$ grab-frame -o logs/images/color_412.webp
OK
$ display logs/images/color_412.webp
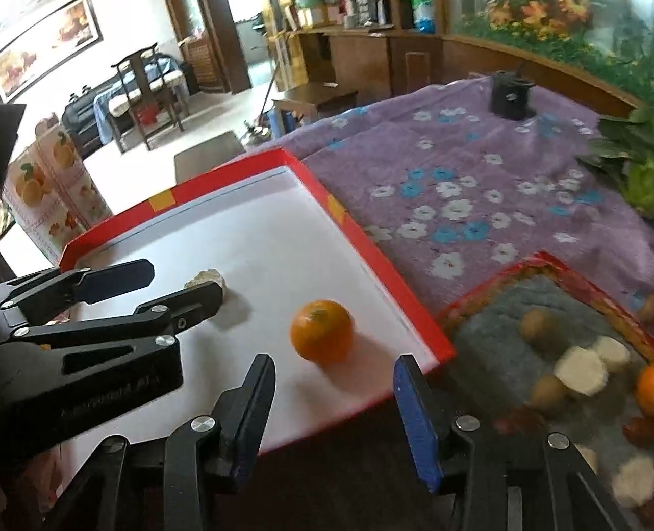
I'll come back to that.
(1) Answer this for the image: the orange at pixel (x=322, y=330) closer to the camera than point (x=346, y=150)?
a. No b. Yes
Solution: b
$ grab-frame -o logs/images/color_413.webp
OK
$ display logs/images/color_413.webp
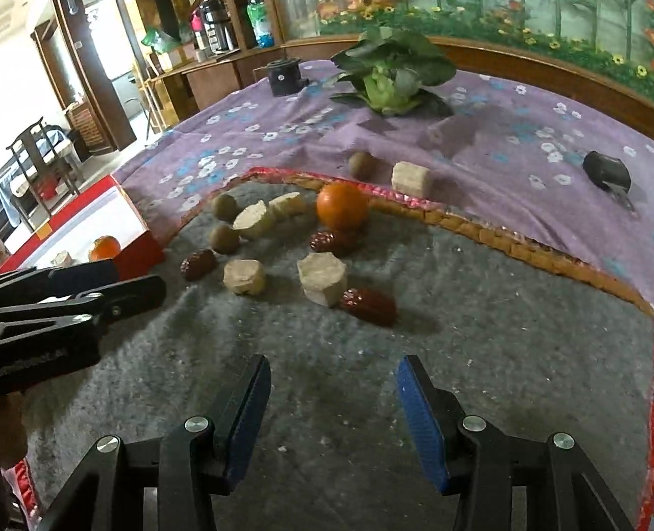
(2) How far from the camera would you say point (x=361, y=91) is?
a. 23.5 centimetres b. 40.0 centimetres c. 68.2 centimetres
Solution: b
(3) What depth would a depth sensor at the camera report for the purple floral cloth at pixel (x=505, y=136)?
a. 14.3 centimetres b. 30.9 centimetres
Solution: b
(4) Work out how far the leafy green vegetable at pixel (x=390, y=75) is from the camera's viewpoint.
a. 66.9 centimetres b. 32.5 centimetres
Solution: b
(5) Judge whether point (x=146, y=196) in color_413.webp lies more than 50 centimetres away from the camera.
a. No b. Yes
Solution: a
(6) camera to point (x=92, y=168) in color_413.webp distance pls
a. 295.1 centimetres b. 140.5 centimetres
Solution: a
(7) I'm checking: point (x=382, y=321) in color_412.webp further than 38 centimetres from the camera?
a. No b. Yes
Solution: a
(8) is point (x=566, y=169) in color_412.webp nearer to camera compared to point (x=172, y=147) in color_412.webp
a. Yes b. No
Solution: a
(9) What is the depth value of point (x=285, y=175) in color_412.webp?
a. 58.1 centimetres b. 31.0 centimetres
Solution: b
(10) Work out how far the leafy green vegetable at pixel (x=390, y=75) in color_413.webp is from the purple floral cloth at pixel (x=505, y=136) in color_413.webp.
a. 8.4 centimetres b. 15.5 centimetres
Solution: b
